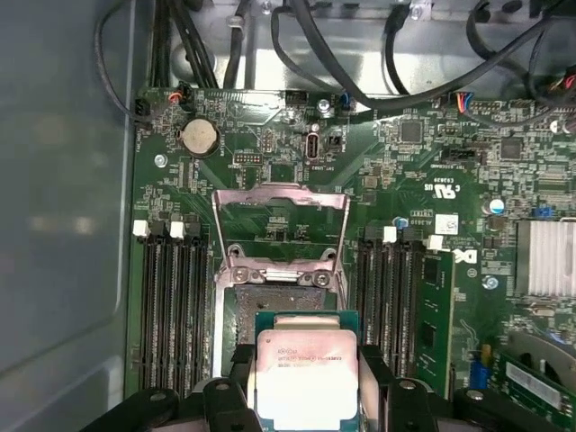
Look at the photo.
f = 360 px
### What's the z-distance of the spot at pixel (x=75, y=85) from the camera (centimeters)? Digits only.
15.6

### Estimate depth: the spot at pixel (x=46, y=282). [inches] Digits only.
5.7

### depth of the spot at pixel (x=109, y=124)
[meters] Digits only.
0.187

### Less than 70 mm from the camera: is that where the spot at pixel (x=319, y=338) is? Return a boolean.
false

